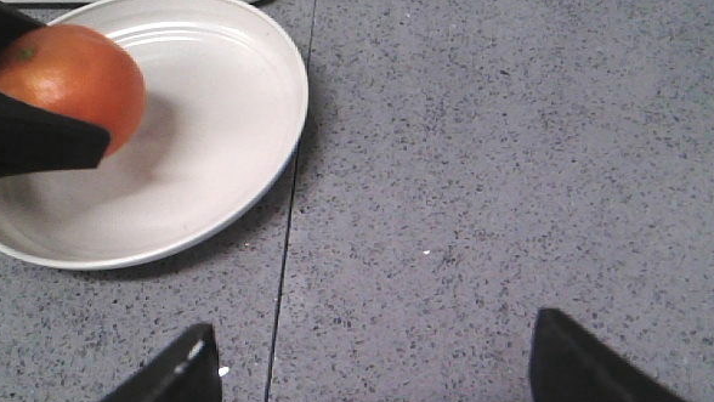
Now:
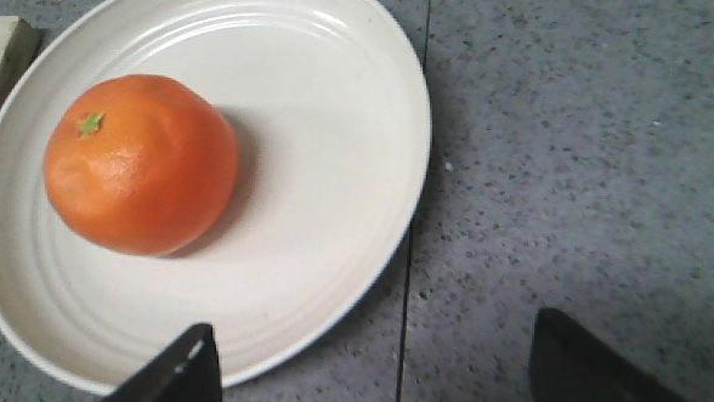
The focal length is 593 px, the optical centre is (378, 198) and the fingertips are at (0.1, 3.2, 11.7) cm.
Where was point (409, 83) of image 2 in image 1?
[294, 72]
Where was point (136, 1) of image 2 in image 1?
[83, 19]
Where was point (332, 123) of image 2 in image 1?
[238, 103]
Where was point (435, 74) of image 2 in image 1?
[315, 75]
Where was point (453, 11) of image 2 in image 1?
[328, 35]
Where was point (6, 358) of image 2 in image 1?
out of view
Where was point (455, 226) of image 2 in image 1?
[326, 168]
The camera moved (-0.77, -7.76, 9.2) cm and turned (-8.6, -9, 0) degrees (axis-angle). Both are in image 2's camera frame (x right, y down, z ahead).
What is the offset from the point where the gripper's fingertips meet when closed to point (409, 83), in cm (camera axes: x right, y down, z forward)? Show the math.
Same point in image 1: (294, 72)
Lens distortion: small
Corrected for the turn = (294, 72) rotated by (8.6, 9, 0) degrees = (386, -23)
Shift in y = -23 - 83 = -106 px
Pixels from centre = -23 - 198 = -221 px
Depth = (focal length × move down - pixels from centre × move ahead) / shift = (593 × (-7.76) - (-221) × 9.2) / (-106) = (-4601.68 - (-2033.2)) / (-106) = -2568.48 / (-106) = 24.2 cm
Right of the camera = (x - centre x) × depth / focal length = (409 - 378) × 24.2 / 593 = 1.3 cm
Down from the camera = (y - centre y) × depth / focal length = (83 - 198) × 24.2 / 593 = -4.7 cm
From the fingertips = (right, down, depth) - fingertips = (1.3, -4.7, 24.2) - (0.1, 3.2, 11.7) = (1.2, -7.9, 12.5) cm
Between the fingers? no
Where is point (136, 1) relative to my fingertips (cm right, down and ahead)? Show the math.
Same point in image 1: (83, 19)
Lens distortion: small
Corrected for the turn = (83, 19) rotated by (8.6, 9, 0) degrees = (179, -68)
Shift in y = -68 - 1 = -69 px
Pixels from centre = -68 - 198 = -266 px
Depth = (focal length × move down - pixels from centre × move ahead) / shift = (593 × (-7.76) - (-266) × 9.2) / (-69) = (-4601.68 - (-2447.2)) / (-69) = -2154.48 / (-69) = 31.2 cm
Right of the camera ≈ -12.6 cm
Down from the camera ≈ -10.2 cm
From the fingertips = (right, down, depth) - fingertips = (-12.6, -10.2, 31.2) - (0.1, 3.2, 11.7) = (-12.7, -13.4, 19.5) cm
Between the fingers? no
